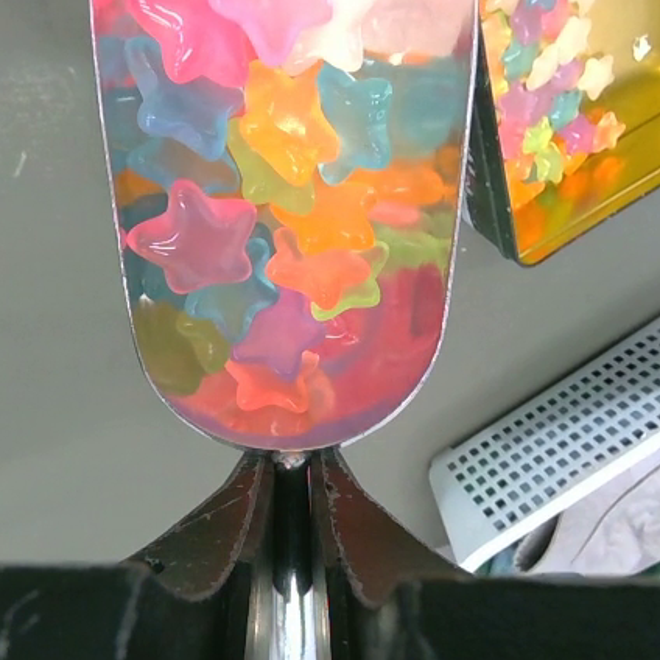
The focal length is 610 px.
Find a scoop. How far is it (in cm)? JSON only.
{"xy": [285, 131], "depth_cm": 10.1}
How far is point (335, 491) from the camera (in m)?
0.104
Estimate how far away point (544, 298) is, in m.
0.430
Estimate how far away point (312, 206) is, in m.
0.105
